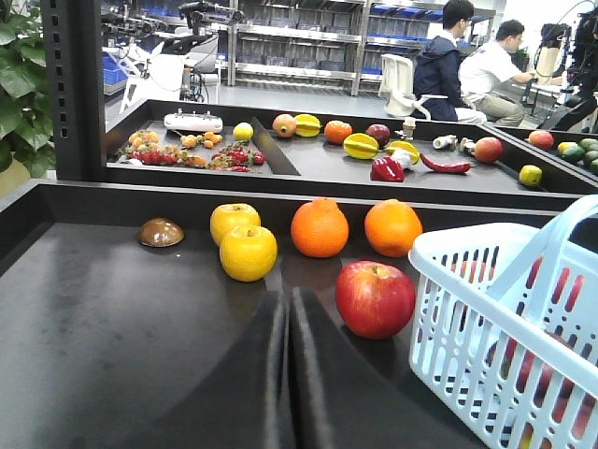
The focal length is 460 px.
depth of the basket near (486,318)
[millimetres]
388 millimetres

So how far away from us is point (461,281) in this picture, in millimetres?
414 millimetres

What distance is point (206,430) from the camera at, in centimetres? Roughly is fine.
6 centimetres

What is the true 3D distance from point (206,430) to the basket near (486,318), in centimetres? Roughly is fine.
37 centimetres

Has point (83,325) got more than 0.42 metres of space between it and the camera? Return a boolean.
True

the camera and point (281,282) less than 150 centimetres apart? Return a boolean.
True

